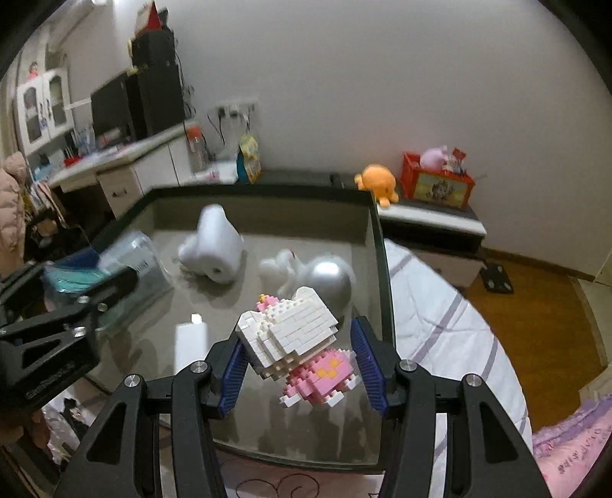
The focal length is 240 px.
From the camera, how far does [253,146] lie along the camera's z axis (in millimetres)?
1057

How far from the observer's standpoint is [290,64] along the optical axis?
0.804m

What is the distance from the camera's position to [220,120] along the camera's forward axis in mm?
1036

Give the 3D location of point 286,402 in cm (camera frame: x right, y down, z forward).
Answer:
(-0.6, 5.8, 8.6)

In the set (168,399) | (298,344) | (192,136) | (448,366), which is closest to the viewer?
(168,399)

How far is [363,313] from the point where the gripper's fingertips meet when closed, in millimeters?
72

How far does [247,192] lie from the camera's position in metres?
0.249

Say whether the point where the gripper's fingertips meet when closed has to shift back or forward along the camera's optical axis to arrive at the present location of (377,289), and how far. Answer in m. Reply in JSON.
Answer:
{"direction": "forward", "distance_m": 0.027}

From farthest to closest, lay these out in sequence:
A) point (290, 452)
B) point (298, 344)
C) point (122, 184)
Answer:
point (122, 184) → point (290, 452) → point (298, 344)

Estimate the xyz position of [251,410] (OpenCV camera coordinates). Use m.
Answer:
(-0.033, 0.096, 0.130)

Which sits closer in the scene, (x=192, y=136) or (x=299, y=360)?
(x=299, y=360)

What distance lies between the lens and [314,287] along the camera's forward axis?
0.158 meters

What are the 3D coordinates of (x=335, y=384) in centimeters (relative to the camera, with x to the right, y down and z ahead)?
(1.4, 4.9, 8.7)

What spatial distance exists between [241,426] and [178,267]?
17.4 centimetres

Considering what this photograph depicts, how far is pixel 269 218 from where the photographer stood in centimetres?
26.0

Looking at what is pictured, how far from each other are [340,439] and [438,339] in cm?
11.0

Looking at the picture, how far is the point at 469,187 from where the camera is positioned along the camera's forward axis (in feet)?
2.729

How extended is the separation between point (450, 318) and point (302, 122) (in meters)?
1.118

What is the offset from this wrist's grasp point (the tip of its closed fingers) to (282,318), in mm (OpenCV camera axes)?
(-9, -14, -35)

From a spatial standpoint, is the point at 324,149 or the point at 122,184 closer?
the point at 122,184

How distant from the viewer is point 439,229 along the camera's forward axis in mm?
846

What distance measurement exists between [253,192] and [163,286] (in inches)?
5.39

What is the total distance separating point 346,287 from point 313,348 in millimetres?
75

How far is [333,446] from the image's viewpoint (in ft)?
0.369

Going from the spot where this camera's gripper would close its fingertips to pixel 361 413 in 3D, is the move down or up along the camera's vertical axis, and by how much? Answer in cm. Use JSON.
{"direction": "down", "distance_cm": 6.1}

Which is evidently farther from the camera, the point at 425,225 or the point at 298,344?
the point at 425,225

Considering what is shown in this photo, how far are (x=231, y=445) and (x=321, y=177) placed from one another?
1129 millimetres
